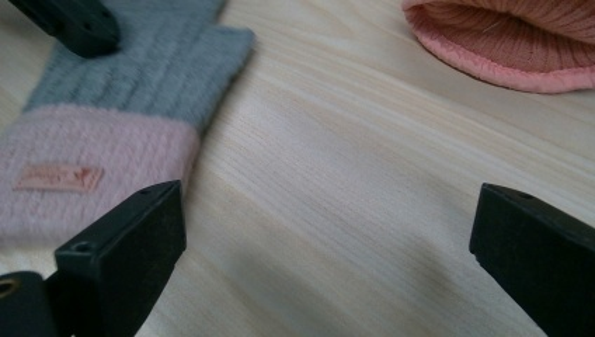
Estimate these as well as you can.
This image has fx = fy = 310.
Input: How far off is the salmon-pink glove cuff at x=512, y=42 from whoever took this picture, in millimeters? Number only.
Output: 137
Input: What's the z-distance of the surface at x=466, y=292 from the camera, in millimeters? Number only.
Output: 105
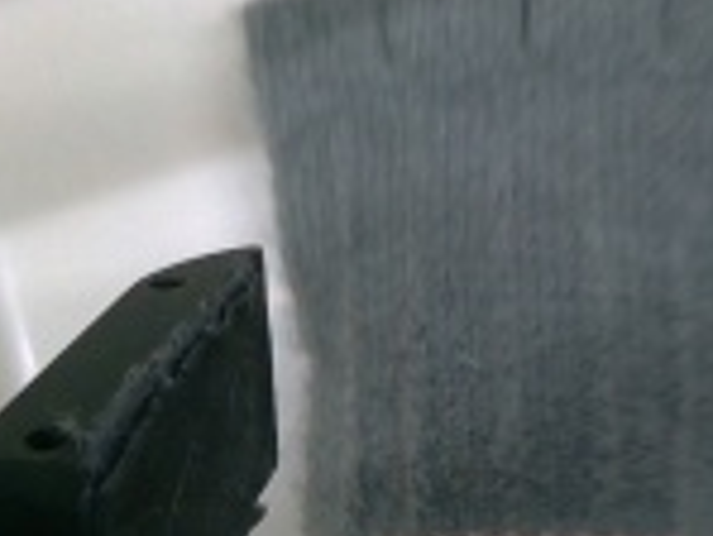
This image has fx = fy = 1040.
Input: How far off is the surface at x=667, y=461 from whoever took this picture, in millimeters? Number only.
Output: 132
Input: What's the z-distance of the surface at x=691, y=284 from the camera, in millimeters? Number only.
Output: 138
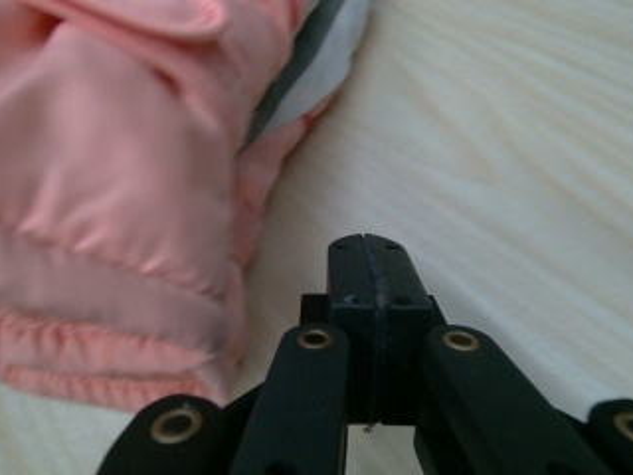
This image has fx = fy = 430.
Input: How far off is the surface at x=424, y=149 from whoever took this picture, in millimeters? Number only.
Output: 155
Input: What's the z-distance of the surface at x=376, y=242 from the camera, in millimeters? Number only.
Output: 103
